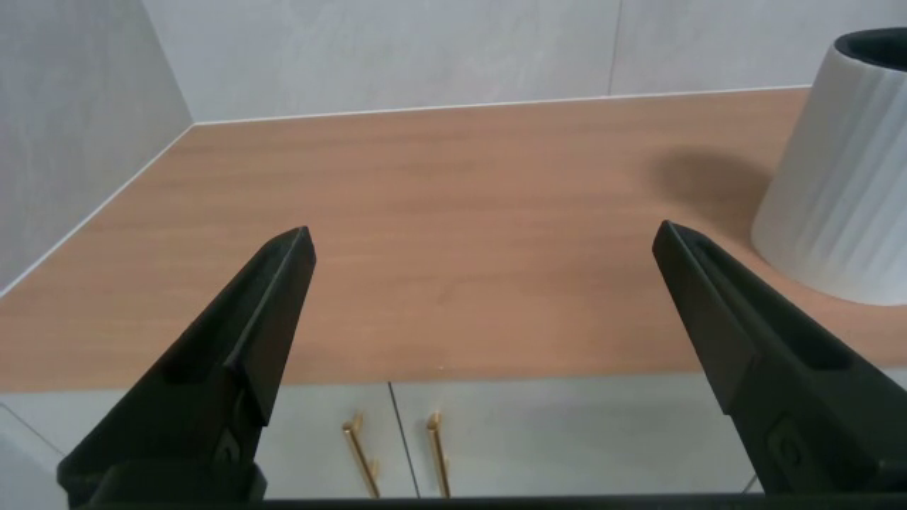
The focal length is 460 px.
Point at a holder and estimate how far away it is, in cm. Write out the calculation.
Location: (843, 170)
Edges: (829, 48), (829, 293)
Apparent size = 293 - 48 = 245 px
Actual size ≈ 21.9 cm
Distance = focal length * actual size / apparent size = 460 * 21.9 / 245 = 41.1 cm
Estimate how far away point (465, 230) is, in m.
0.55
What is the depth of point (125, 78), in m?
0.70
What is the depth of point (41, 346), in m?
0.43
